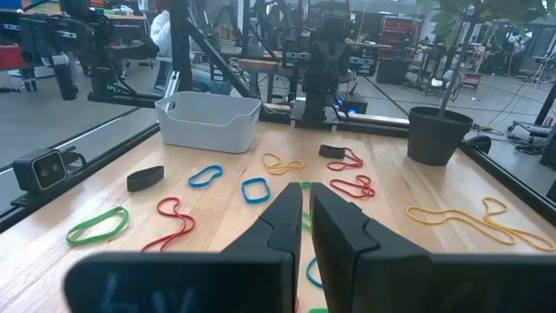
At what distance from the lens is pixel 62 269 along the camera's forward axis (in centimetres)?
27.8

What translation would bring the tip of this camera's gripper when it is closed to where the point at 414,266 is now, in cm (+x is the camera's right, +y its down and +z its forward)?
(1.1, -0.1, -6.6)

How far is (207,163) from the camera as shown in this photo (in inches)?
20.19

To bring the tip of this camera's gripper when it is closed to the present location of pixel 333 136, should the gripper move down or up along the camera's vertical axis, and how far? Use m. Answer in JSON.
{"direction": "up", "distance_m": 0.066}

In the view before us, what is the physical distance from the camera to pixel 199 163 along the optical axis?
1.662ft

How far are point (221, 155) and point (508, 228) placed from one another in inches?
18.66

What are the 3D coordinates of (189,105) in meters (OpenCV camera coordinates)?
(-0.201, -0.116, 0.658)

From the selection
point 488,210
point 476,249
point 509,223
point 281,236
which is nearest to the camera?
point 281,236

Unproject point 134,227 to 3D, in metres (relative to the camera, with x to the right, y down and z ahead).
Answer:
(-0.173, 0.087, 0.342)

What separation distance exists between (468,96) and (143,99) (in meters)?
3.73

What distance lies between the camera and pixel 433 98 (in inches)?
133.19

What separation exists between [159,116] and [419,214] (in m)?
0.48

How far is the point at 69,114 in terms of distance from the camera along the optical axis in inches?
124.37

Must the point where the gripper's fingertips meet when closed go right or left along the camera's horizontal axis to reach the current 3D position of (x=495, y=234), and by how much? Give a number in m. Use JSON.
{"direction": "right", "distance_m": 0.292}

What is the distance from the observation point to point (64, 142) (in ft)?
7.77

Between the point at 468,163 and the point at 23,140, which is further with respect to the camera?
the point at 23,140

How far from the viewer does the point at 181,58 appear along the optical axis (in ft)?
2.35

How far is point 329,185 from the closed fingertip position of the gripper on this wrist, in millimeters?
376

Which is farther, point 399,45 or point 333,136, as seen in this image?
point 399,45

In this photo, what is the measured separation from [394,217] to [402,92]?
11.648 feet

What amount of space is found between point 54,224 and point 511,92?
14.195 ft

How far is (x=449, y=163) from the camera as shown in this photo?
0.60 meters

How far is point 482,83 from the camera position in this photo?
11.851ft

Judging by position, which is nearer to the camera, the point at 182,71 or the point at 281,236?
the point at 281,236

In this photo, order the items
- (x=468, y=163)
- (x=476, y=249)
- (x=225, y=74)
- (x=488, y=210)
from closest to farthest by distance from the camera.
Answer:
(x=476, y=249) < (x=488, y=210) < (x=468, y=163) < (x=225, y=74)

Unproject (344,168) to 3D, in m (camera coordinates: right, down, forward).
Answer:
(0.130, 0.024, 0.540)

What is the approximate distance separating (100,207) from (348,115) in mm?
607
